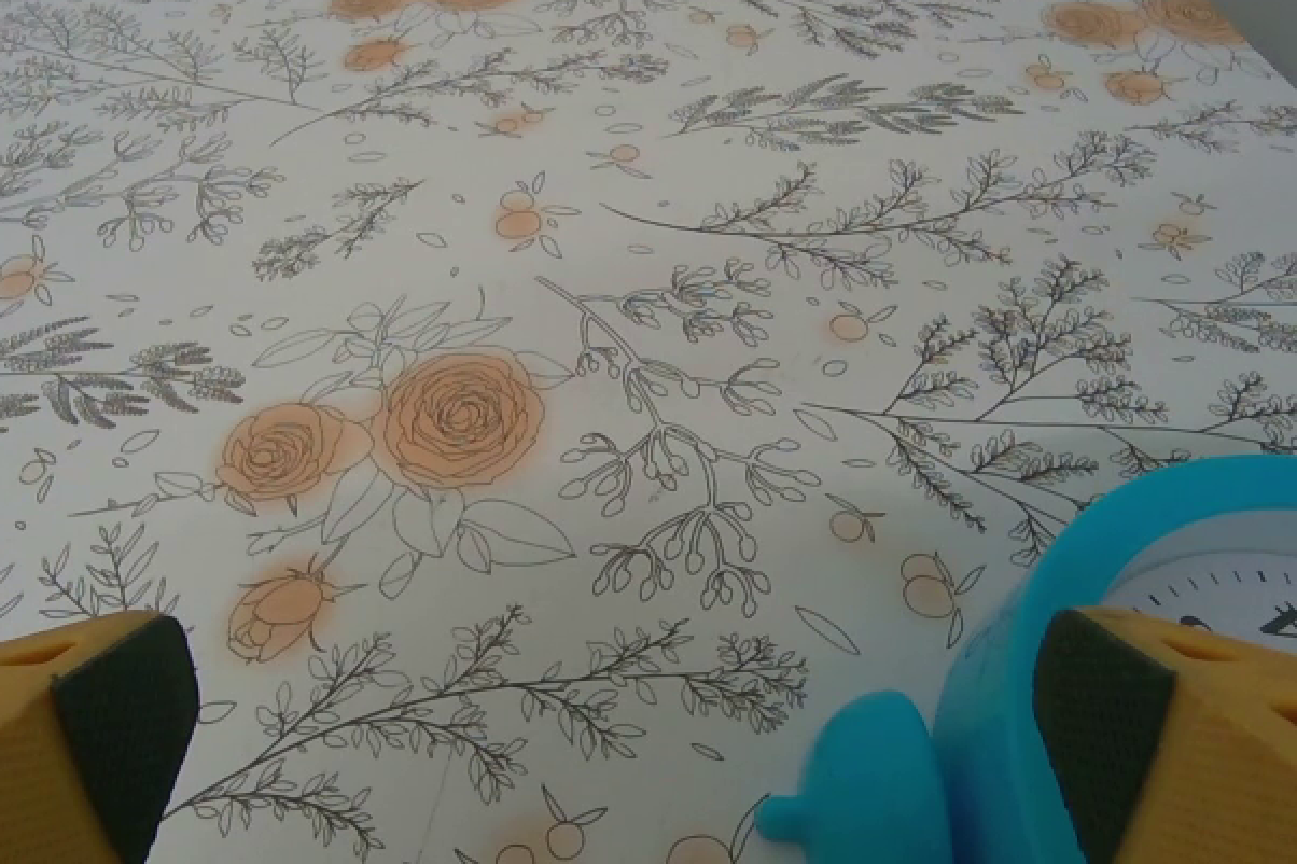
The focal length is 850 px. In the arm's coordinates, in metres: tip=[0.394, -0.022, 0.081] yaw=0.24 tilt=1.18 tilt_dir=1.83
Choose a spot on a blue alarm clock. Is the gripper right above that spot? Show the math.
Blue alarm clock: pixel (1194, 541)
Where the gripper would land: (635, 805)
Error right in the image ≈ 0.090 m
Error up in the image ≈ 0.028 m
Image right, in the arm's axes = (cos(yaw), sin(yaw)) = (cos(0.24), sin(0.24)) = (0.971, 0.238)
Image up, in the arm's axes = (-sin(yaw), cos(yaw)) = (-0.238, 0.971)
Move = error right × image right + error up × image up = 0.090 × (0.971, 0.238) + 0.028 × (-0.238, 0.971) = (0.081, 0.049) m
Target = tip + move = (0.394, -0.022) + (0.081, 0.049) = (0.475, 0.027) m
Length of the move = √(0.081² + 0.049²) = 0.095 m
Lined up (within 0.02 m)? 0.095 ≥ 0.02, so no
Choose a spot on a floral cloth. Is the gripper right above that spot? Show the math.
Floral cloth: pixel (580, 326)
Where the gripper would land: (635, 805)
Error right in the image ≈ -0.011 m
Error up in the image ≈ 0.109 m
Image right, in the arm's axes = (cos(yaw), sin(yaw)) = (cos(0.24), sin(0.24)) = (0.971, 0.238)
Image up, in the arm's axes = (-sin(yaw), cos(yaw)) = (-0.238, 0.971)
Move = error right × image right + error up × image up = -0.011 × (0.971, 0.238) + 0.109 × (-0.238, 0.971) = (-0.037, 0.103) m
Target = tip + move = (0.394, -0.022) + (-0.037, 0.103) = (0.357, 0.081) m
Length of the move = √((-0.037)² + 0.103²) = 0.109 m
Lined up (within 0.02 m)? 0.109 ≥ 0.02, so no
